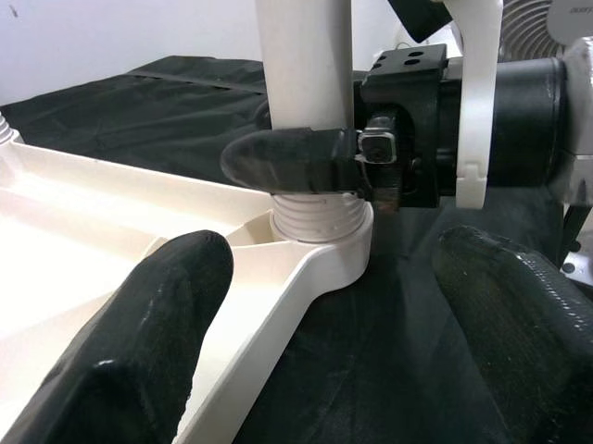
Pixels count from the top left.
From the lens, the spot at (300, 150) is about 14.0 centimeters away.
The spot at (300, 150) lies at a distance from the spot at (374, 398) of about 10.6 centimeters.
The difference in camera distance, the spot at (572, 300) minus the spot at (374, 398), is -9.5 centimeters.
